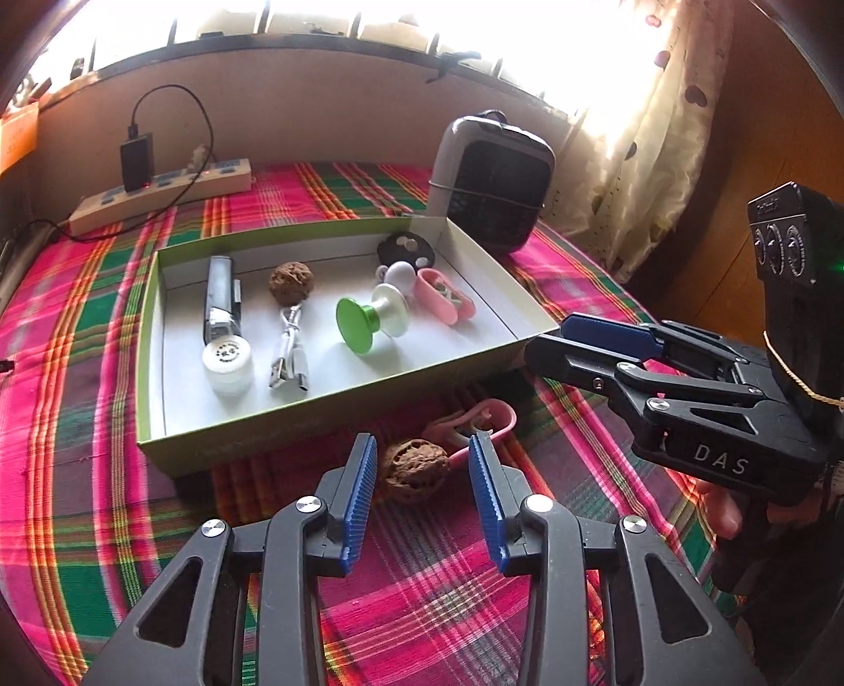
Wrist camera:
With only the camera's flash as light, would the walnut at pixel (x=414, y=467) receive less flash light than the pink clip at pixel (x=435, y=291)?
No
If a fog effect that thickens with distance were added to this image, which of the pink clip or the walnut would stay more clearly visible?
The walnut
